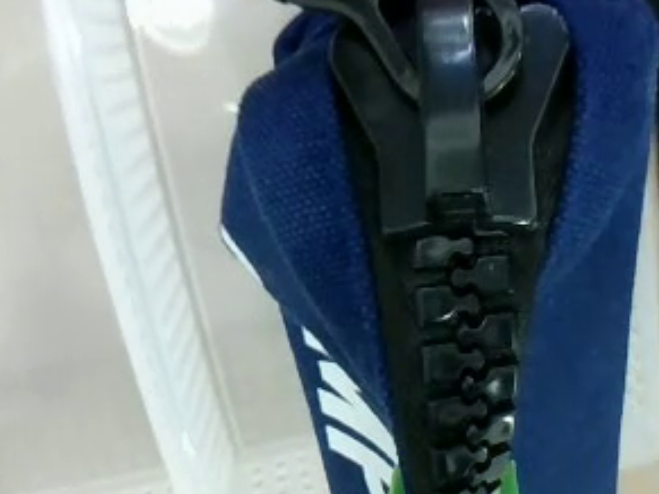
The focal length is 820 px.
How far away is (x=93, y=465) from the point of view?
0.404 metres

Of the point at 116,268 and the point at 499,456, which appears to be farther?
the point at 116,268

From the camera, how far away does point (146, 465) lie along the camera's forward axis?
40.5 centimetres

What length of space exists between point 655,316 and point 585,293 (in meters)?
0.241

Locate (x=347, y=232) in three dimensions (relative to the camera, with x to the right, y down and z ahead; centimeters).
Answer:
(0.2, -0.2, 10.7)

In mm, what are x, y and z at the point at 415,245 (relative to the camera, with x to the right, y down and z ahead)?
(10, 0, 100)

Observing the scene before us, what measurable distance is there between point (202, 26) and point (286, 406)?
0.186 m

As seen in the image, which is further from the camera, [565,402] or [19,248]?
[19,248]

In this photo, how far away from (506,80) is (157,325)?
251 millimetres

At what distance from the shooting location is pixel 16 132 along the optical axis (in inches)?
14.22

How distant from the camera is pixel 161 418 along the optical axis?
0.324m

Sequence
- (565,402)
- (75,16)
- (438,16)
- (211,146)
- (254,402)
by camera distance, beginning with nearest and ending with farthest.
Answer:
(438,16) < (565,402) < (75,16) < (211,146) < (254,402)

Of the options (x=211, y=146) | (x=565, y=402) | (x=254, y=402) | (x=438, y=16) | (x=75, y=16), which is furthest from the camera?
(x=254, y=402)

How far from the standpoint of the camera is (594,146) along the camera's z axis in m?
0.105

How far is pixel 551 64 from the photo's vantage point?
104mm

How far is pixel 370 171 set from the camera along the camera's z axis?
0.105 m

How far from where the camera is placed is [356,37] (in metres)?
0.108

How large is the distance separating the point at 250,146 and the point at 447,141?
0.030m

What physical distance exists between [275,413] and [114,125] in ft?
0.548

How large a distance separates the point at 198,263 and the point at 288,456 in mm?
106

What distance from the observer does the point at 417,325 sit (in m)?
0.101

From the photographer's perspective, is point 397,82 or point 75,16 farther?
point 75,16

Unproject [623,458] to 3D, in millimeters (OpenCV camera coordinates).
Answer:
(134, 98, 352)
